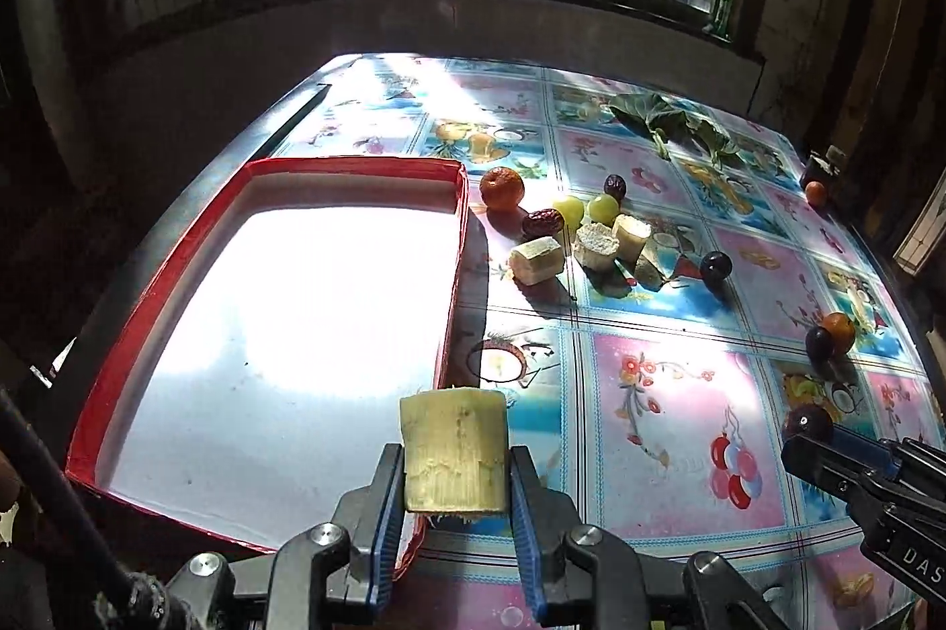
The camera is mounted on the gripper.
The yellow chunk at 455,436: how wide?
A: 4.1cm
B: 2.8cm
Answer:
B
